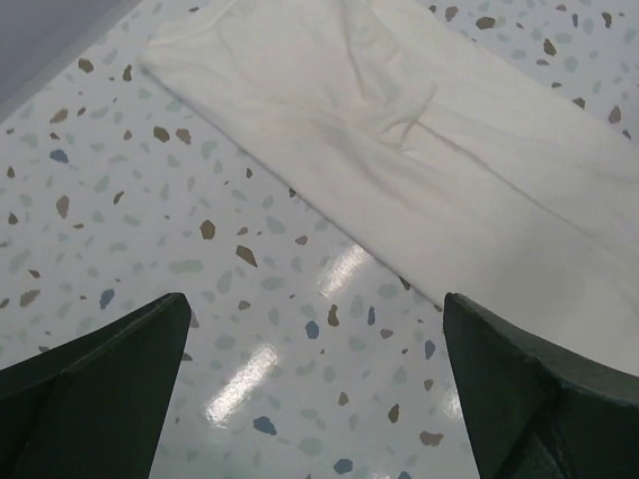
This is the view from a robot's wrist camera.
Compute the lateral displacement of the white cloth at <503, 198> from the center of the fingertips. In mm, please. Right: 165 mm.
How much more forward travel do the fingers need to be level with the white cloth at <503, 198>? In mm, please. ~216 mm.
